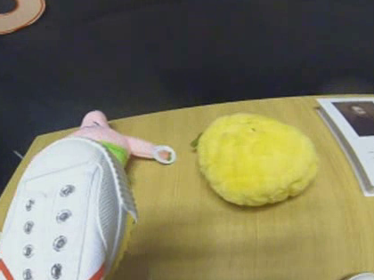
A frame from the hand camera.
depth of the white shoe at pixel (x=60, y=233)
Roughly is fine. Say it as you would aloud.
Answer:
twelve centimetres
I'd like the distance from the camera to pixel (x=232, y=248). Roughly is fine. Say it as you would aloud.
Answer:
thirty-five centimetres
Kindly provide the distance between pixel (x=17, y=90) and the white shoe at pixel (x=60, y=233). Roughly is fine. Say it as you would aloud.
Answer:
sixty-nine centimetres
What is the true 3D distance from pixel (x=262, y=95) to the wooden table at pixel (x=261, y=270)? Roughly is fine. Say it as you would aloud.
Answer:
forty-four centimetres
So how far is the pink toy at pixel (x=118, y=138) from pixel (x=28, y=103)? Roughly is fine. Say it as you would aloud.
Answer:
thirty-nine centimetres
